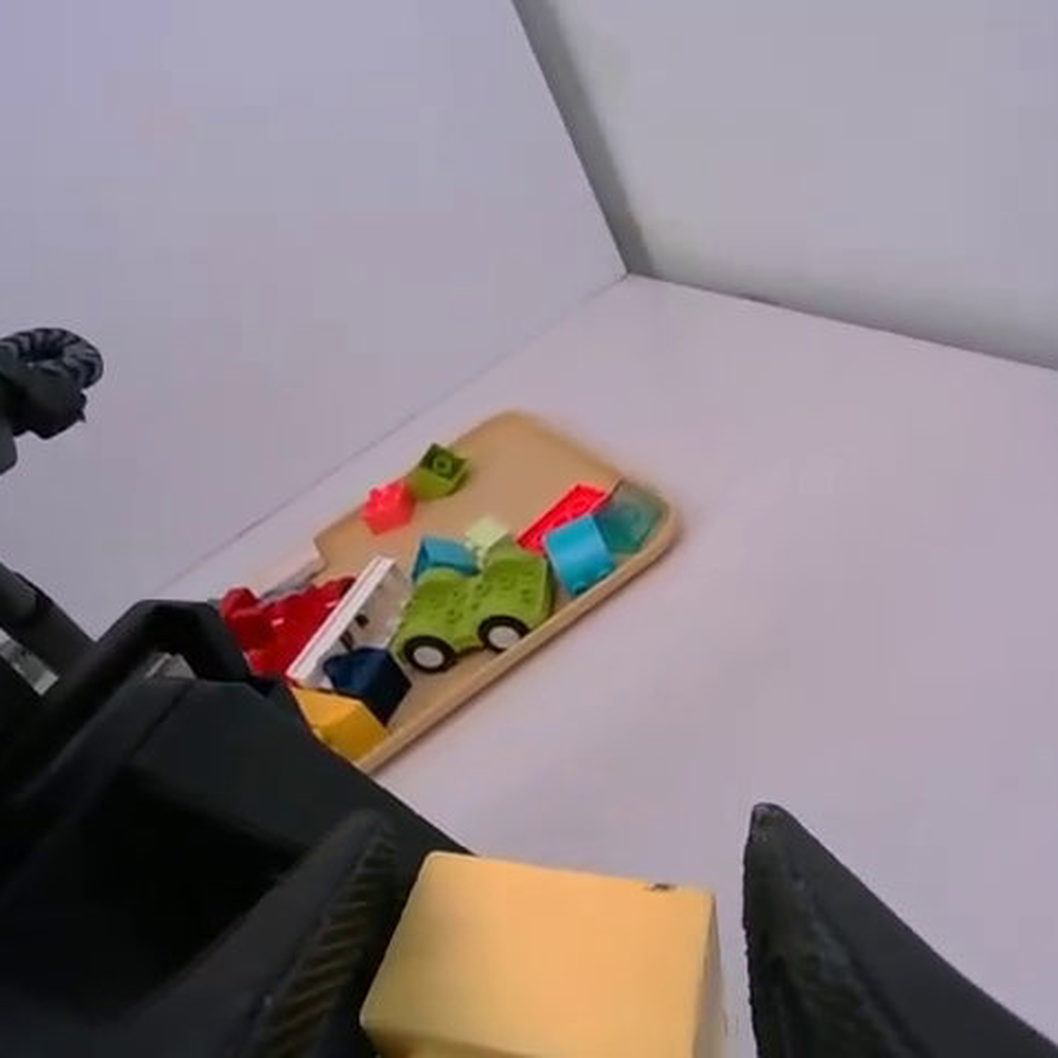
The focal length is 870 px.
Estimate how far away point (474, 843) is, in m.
0.397
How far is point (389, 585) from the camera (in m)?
0.530
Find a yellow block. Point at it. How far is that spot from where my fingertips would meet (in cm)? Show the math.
Where the fingertips would meet: at (568, 856), depth ≈ 9.5 cm
Yellow block: at (512, 959), depth ≈ 8.6 cm
Ahead = object depth - fingertip depth = 8.6 - 9.5 = -0.9 cm
Right of the fingertips ≈ -0.6 cm
Down from the fingertips ≈ 0.7 cm
Distance = sqrt(ahead^2 + right^2 + down^2) = sqrt((-0.9)^2 + (-0.6)^2 + 0.7^2) = 1.3 cm
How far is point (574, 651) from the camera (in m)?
0.469
